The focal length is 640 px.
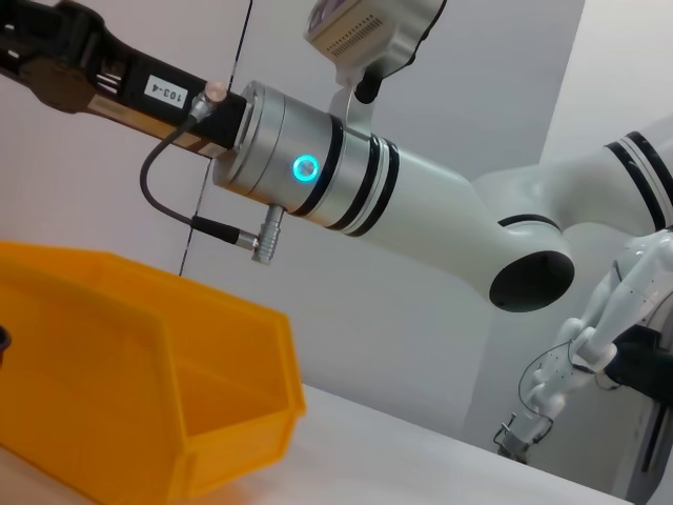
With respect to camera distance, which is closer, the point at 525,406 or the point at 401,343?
the point at 401,343

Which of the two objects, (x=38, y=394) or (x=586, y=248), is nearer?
(x=38, y=394)

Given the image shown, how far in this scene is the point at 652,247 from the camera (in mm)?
1676

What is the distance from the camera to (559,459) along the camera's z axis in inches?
80.83

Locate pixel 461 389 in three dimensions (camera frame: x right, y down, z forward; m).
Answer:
(0.156, 0.159, 0.760)

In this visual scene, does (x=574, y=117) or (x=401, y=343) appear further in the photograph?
(x=574, y=117)

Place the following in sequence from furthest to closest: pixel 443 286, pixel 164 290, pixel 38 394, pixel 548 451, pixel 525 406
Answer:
1. pixel 548 451
2. pixel 525 406
3. pixel 443 286
4. pixel 164 290
5. pixel 38 394

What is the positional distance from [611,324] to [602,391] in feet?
1.437

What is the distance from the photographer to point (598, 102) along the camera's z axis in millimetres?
2237

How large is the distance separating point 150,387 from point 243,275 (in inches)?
18.64

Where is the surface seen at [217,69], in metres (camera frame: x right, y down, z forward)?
(-0.138, -0.228, 0.790)

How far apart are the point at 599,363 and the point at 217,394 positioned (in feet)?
4.791

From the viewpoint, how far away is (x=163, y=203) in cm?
75.8

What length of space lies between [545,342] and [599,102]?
859 millimetres

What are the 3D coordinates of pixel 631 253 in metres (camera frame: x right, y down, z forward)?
(0.835, -0.006, 1.789)

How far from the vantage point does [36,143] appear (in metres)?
0.550

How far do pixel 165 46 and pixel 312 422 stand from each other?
419mm

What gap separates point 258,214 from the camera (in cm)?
81.6

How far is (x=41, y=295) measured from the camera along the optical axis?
0.383m

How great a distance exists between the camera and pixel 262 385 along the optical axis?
0.459m

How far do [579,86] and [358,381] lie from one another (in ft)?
6.080

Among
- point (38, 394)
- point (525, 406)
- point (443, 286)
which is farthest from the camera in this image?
point (525, 406)

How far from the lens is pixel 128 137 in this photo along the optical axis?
0.663 m
